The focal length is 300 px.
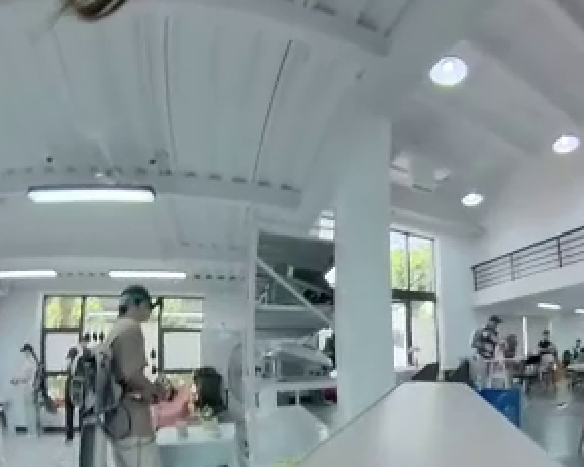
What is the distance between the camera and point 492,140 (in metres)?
6.46

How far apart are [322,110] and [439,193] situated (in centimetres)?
691.2

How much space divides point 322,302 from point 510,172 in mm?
8044

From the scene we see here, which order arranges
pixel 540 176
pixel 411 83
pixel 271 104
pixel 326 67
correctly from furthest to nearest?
pixel 540 176 → pixel 271 104 → pixel 326 67 → pixel 411 83

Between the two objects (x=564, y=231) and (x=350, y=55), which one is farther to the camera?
(x=564, y=231)

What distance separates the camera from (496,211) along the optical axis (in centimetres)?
761.7

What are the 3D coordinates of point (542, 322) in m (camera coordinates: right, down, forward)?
(6.378, 2.016, 5.895)

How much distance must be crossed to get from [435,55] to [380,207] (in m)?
0.88

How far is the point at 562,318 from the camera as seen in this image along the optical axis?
5438 mm

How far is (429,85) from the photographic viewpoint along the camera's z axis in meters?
5.77

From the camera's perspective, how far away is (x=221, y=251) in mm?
5162

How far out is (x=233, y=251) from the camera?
5.18 meters

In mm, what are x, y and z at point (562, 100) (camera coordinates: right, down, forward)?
(5211, -3417, 4965)

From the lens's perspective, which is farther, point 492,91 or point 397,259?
point 397,259

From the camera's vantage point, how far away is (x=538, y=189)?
6253mm

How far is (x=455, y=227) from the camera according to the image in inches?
319.61

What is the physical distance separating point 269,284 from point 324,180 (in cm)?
132.4

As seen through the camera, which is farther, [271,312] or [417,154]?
[417,154]

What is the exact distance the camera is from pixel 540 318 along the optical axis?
598.1 cm

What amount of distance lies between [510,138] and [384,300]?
7.10 meters

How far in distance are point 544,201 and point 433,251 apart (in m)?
3.46

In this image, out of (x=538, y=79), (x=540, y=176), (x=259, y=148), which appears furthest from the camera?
(x=540, y=176)

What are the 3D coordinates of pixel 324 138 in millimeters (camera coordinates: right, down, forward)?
(234, -790, 2696)
